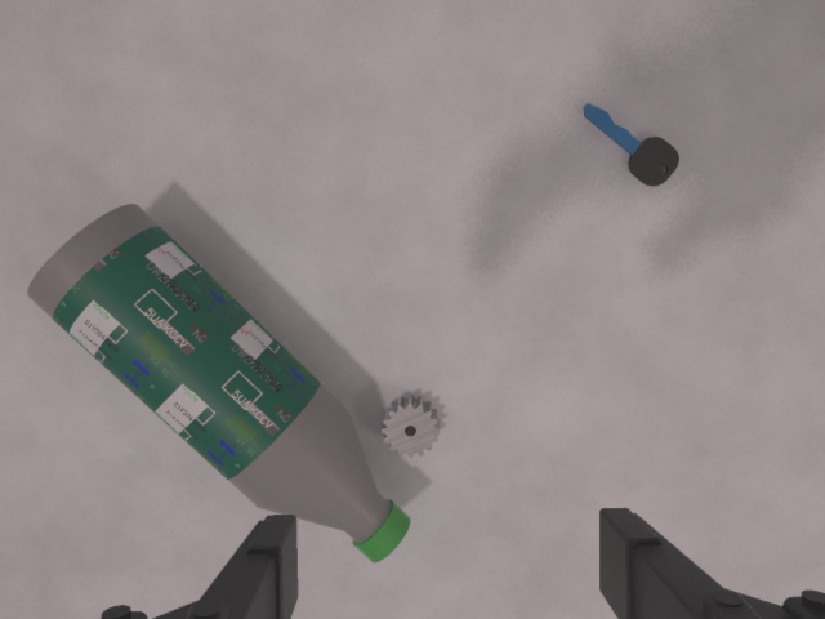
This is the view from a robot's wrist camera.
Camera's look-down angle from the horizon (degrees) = 77
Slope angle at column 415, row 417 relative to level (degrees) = 1
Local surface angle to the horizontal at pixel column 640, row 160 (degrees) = 1
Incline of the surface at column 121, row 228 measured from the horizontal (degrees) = 59
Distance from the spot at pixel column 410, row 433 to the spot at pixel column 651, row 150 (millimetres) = 192
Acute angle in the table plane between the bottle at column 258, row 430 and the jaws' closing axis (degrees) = 47
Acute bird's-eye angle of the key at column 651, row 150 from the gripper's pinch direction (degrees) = 38
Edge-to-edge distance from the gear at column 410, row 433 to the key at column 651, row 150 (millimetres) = 160
